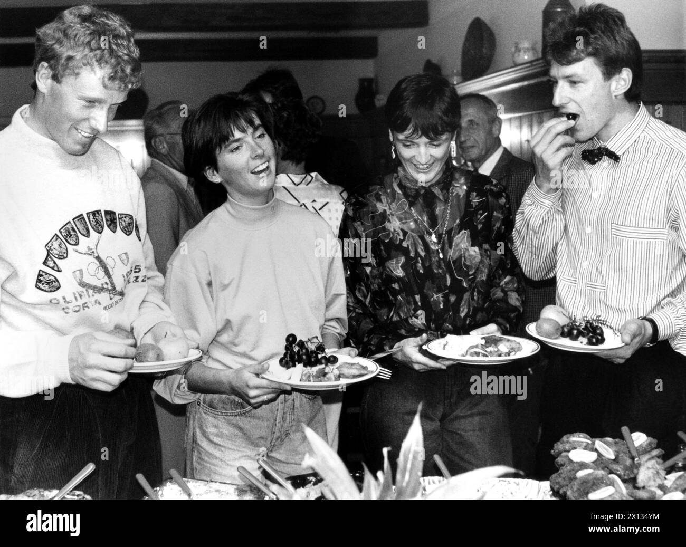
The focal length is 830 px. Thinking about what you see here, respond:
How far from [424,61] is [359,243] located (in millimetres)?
586

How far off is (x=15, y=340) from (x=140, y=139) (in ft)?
2.24

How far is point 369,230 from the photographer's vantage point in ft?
8.24

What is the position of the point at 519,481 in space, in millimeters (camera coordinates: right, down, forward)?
(466, 549, 2182)

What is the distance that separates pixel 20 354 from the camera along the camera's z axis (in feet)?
7.28

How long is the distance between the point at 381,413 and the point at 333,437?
6.8 inches

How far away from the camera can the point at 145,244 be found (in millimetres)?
2406

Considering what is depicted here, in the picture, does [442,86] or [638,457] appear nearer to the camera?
[638,457]

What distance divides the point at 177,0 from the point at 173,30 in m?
0.10

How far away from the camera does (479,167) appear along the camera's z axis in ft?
8.67

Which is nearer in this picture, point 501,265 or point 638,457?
point 638,457

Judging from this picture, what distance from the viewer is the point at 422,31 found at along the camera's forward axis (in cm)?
254

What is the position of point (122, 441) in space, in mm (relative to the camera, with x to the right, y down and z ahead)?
(-632, 483, 2369)

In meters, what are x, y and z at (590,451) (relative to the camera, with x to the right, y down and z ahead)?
(0.62, 0.45, 2.08)

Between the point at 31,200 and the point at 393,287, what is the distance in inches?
41.4

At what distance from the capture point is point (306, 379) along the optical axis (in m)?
2.31

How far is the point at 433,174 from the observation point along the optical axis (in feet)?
8.21

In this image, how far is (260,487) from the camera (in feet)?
6.83

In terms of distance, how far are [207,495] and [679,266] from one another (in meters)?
1.47

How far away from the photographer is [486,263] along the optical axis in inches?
99.0
